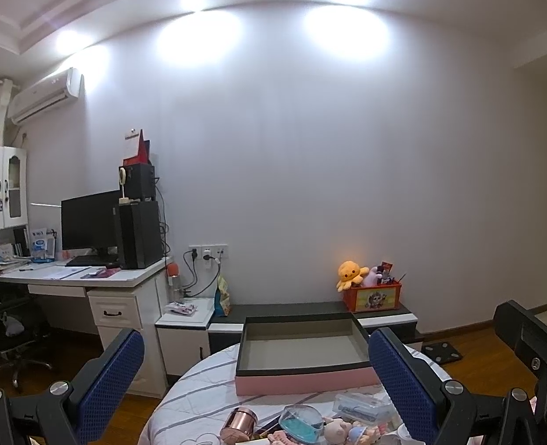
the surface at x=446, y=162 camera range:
1.58 m
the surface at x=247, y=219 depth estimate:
1.60 m
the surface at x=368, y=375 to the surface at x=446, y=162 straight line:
1.72 m
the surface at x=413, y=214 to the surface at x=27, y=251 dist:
3.00 m
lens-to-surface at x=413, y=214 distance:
1.60 m
